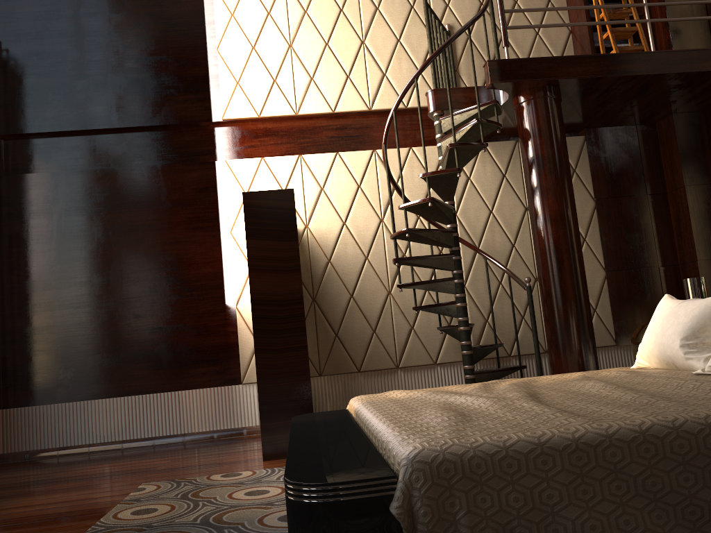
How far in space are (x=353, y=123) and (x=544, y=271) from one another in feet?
6.69

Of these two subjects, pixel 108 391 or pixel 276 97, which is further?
pixel 276 97

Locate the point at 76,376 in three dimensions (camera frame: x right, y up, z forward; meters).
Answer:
(-2.09, -0.82, 4.61)

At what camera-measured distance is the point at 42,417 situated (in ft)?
14.9

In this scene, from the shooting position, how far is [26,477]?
3.68 metres

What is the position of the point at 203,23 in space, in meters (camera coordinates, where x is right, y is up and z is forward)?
(-1.25, 1.99, 5.06)

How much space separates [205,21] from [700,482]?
16.1 ft

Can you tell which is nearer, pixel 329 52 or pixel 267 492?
pixel 267 492

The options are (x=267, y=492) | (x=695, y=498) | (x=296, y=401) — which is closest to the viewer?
(x=695, y=498)

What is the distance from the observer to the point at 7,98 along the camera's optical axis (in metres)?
4.83

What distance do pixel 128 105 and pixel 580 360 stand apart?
12.8 ft

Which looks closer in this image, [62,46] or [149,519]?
[149,519]

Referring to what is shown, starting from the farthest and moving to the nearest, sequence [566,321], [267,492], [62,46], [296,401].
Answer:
[62,46], [566,321], [296,401], [267,492]

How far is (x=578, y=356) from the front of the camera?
3966mm

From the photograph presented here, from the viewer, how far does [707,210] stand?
194 inches

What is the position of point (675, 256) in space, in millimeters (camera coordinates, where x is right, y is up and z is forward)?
(2653, 84, 5110)

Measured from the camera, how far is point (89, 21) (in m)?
4.97

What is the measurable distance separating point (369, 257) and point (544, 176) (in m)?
1.48

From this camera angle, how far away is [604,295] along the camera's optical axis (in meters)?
5.02

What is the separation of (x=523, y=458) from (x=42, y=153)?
476 centimetres

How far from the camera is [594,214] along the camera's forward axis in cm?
511

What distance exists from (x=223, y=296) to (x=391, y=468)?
11.8 ft

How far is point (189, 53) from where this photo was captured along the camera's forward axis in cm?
501
